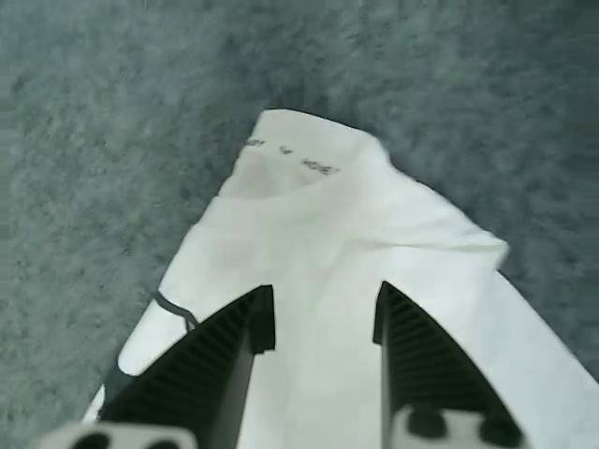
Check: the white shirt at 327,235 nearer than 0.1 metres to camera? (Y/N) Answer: N.
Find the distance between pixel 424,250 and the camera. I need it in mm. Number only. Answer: 190
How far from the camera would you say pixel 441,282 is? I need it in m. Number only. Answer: 0.191
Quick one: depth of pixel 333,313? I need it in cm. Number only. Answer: 20.5
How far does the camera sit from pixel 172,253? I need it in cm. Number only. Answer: 22.6
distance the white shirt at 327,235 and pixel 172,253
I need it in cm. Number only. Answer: 8.6
